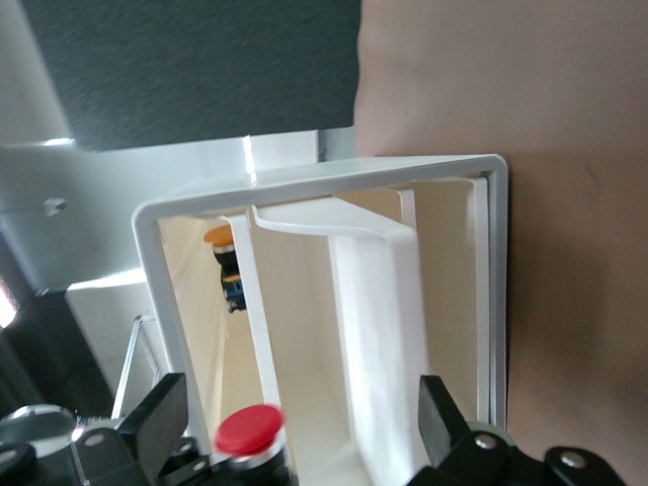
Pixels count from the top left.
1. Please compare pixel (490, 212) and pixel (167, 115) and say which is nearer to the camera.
pixel (490, 212)
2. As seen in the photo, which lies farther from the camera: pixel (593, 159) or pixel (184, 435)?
pixel (184, 435)
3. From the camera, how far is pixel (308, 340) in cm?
59.7
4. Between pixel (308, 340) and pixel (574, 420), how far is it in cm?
37.3
